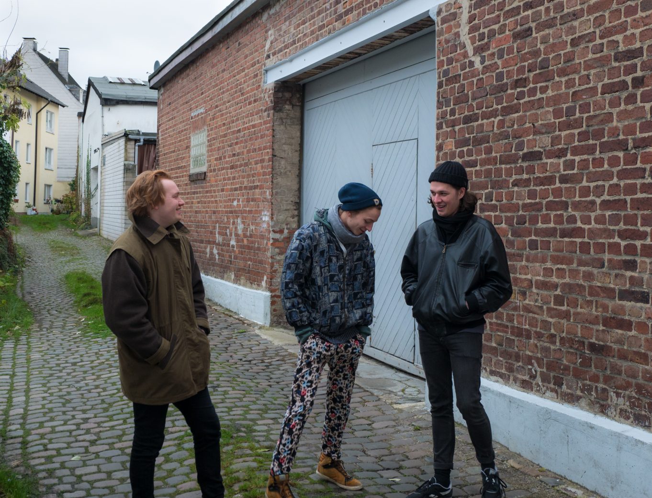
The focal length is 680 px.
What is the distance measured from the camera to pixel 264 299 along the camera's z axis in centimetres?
971

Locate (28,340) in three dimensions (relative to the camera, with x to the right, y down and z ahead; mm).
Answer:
(-3830, 1174, 8703)

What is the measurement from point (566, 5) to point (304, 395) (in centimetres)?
308

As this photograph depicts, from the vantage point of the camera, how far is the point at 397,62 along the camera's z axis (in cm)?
724

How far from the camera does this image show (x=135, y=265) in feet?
10.6

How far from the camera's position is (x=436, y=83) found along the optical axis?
6.30 meters

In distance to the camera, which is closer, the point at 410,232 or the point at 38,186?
the point at 410,232

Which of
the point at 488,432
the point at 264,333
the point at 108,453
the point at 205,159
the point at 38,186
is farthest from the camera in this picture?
the point at 38,186

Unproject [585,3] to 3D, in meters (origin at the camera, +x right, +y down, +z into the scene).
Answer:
(1.68, -1.59, 4.38)

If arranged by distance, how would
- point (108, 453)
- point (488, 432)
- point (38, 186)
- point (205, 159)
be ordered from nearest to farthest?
point (488, 432) < point (108, 453) < point (205, 159) < point (38, 186)

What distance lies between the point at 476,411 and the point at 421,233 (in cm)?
109

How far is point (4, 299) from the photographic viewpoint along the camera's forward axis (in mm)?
10914

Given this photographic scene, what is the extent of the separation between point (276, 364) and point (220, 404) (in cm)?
173

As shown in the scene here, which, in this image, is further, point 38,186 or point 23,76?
point 38,186

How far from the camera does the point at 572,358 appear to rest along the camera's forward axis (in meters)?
4.47

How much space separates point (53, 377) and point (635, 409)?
5.44m

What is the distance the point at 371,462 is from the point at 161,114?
11878 mm

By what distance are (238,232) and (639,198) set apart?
746cm

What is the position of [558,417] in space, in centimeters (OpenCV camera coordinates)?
(153, 111, 445)

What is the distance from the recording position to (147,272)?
3.29 metres

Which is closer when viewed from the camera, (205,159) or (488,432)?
(488,432)

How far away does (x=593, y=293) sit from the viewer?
432 centimetres

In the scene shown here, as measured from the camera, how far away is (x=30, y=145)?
39438 millimetres
